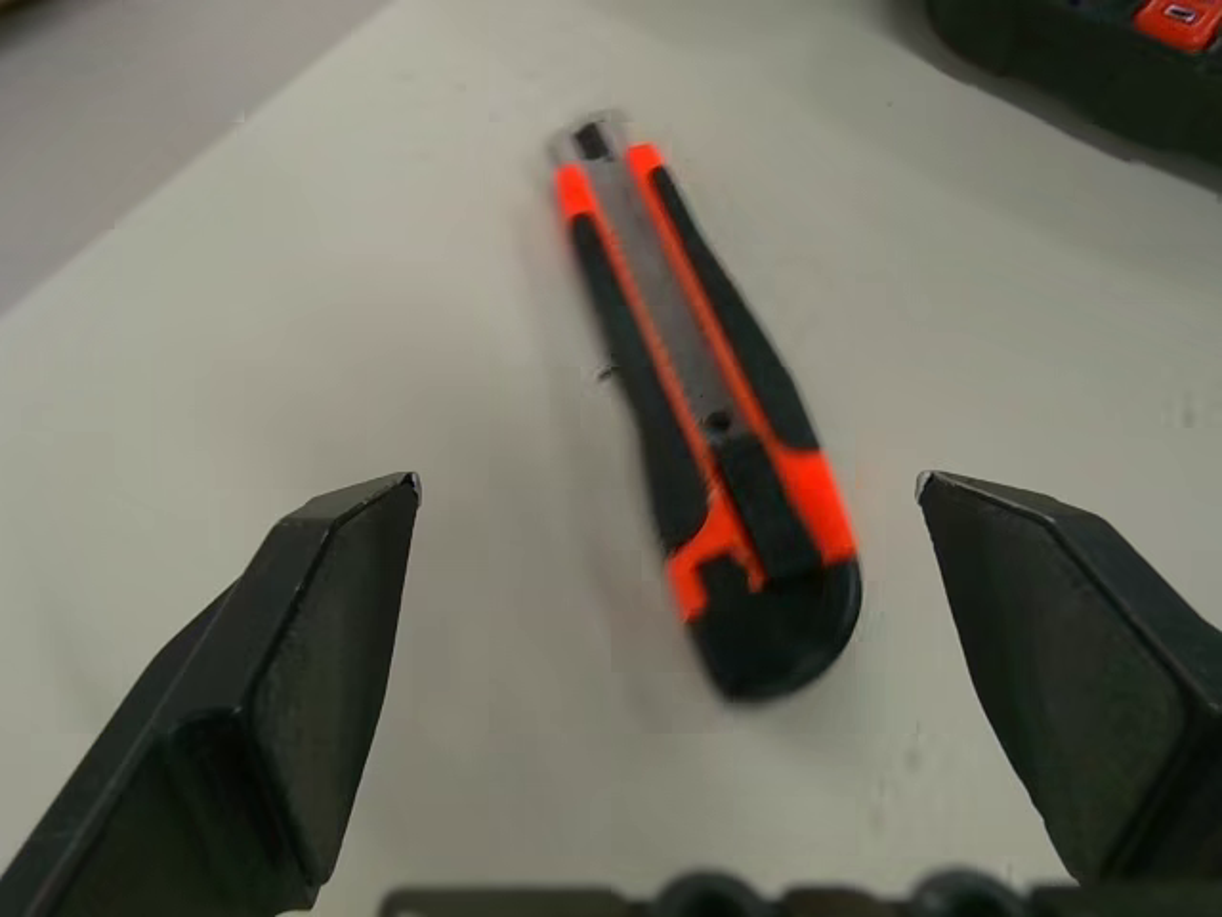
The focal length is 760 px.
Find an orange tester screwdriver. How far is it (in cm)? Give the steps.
Pixel: (749, 511)
Endpoints: (638, 422), (787, 372)
Size in the image = √((787 - 638)² + (422 - 372)²) = 157 px
True size ≈ 3.4 cm
Depth = focal length · true size / size in the image = 760 · 3.4 / 157 = 16.5 cm
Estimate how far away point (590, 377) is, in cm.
18.1
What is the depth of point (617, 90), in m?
0.210
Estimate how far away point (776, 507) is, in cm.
15.2
